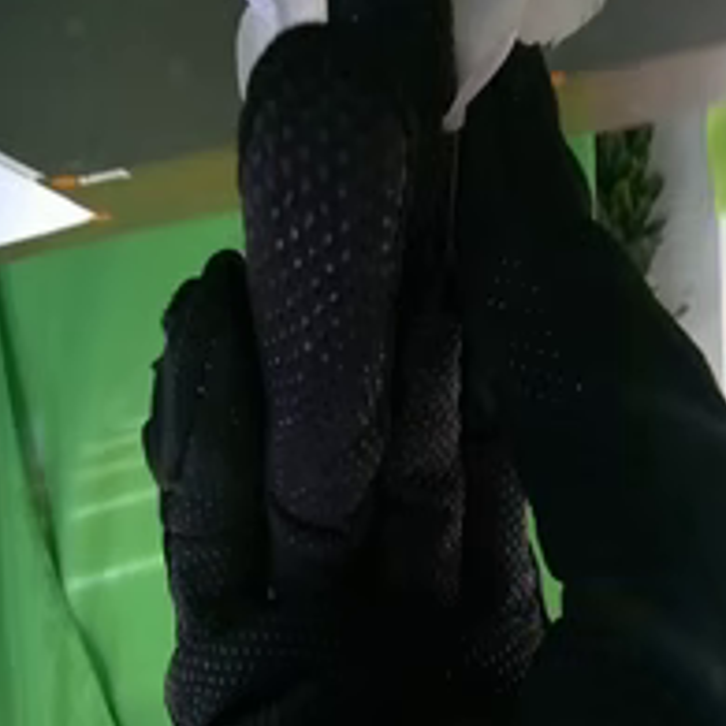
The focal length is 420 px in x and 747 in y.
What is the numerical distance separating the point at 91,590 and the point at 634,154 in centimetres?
292.0

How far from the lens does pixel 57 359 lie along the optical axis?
1110mm

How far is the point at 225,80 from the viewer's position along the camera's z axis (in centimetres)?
16.5

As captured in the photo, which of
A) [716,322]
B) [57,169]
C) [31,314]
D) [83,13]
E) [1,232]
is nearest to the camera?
[83,13]

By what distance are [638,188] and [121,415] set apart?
276.0cm

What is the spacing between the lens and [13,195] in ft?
0.678

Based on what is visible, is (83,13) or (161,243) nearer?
(83,13)

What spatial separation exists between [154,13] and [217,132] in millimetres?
85

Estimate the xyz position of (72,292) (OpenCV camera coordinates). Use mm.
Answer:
(-789, -108, 1104)

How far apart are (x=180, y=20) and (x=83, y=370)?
1.218 meters

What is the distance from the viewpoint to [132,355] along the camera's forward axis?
112.9 cm

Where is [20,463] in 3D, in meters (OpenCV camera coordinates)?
(-0.933, 0.154, 1.098)

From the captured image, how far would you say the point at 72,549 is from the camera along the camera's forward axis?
44.68 inches

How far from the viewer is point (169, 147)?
0.674 feet

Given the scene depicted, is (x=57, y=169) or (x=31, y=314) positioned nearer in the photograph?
(x=57, y=169)

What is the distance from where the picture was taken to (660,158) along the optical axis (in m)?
2.545

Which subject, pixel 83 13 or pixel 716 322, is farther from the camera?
pixel 716 322

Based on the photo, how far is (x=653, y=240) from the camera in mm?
2605

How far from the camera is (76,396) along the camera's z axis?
1.117 meters

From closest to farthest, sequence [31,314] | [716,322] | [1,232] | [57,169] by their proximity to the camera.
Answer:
[57,169] → [1,232] → [31,314] → [716,322]

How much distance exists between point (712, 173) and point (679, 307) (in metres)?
0.447

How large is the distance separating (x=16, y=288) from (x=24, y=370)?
12.7cm

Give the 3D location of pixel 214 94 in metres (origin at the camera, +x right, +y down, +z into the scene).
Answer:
(-0.062, -0.063, 0.173)
